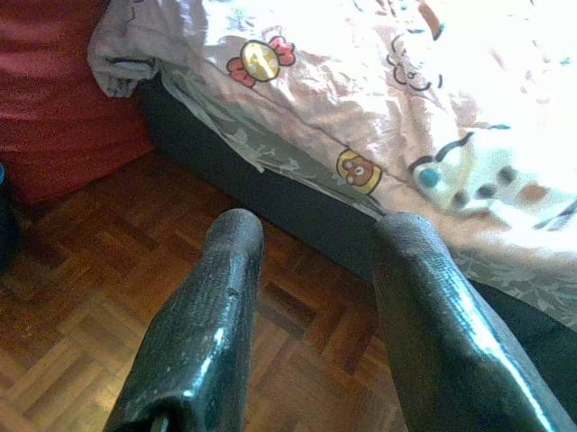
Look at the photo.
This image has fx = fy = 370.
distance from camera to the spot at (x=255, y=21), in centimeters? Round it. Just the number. 57
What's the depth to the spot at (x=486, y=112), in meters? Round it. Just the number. 0.52
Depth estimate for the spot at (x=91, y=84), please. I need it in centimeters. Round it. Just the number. 74
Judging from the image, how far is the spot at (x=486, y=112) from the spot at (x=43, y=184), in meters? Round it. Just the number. 0.89
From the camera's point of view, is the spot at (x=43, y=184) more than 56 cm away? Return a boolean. true
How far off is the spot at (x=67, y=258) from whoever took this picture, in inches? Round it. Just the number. 32
